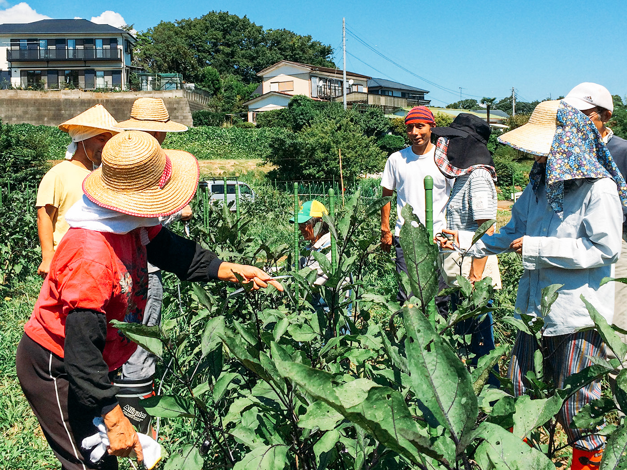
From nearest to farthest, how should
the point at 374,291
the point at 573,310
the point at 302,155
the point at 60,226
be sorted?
the point at 573,310, the point at 60,226, the point at 374,291, the point at 302,155

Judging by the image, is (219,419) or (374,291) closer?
(219,419)

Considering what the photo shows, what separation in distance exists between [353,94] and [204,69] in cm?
1503

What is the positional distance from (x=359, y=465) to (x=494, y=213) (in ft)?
7.88

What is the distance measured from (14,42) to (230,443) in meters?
56.2

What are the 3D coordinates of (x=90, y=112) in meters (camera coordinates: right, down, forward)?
(-1.26, -0.69, 2.98)

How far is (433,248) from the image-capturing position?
3.07ft

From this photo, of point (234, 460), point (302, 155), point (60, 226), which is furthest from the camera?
point (302, 155)

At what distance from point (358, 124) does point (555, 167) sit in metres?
31.8

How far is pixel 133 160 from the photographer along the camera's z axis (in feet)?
5.48

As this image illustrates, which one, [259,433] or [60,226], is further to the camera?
[60,226]

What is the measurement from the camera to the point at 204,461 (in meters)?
1.56

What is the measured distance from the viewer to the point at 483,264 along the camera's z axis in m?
3.08

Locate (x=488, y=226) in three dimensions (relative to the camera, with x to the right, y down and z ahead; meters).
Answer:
(0.52, -0.03, 1.57)

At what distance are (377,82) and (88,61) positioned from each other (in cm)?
2931

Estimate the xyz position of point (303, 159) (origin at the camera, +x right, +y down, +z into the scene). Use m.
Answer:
(-0.34, -2.58, 18.11)

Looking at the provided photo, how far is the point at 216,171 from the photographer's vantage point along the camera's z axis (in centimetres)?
2400

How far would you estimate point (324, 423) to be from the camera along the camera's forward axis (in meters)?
0.93

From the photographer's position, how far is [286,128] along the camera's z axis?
32875 mm

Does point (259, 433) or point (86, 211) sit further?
point (86, 211)

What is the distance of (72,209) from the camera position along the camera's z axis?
5.60 feet

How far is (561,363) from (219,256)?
5.51 ft

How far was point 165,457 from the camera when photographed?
261 cm
